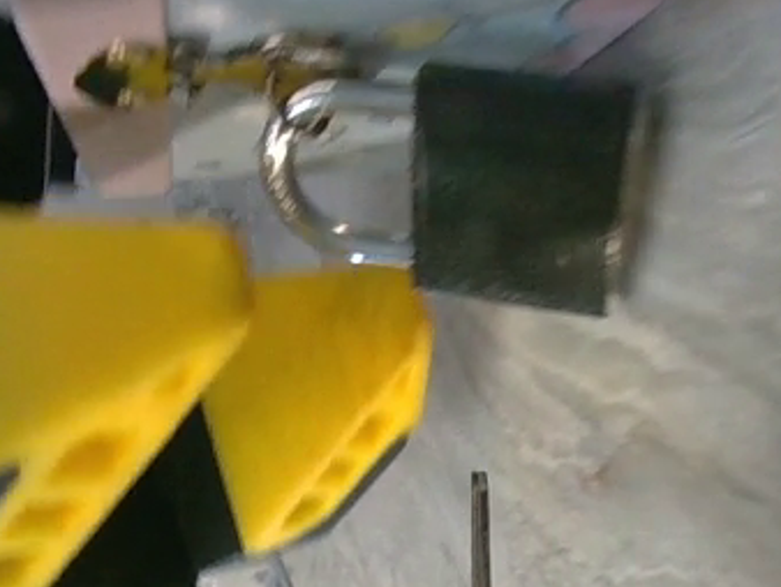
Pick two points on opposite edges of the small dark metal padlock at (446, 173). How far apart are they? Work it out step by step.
Real size ≈ 3.0 cm
Edges: (430, 289), (461, 67)
Apparent size = √((461 − 430)² + (289 − 67)²) = 224 px
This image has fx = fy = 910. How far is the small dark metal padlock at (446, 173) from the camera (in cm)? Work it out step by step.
Depth = focal length × real size / apparent size = 910 × 3.0 / 224 = 12.2 cm
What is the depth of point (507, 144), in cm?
11.2
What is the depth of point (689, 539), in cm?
11.9
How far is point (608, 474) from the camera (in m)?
0.140
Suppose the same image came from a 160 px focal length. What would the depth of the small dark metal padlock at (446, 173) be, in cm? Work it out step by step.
Depth = focal length × real size / apparent size = 160 × 3.0 / 224 = 2.1 cm
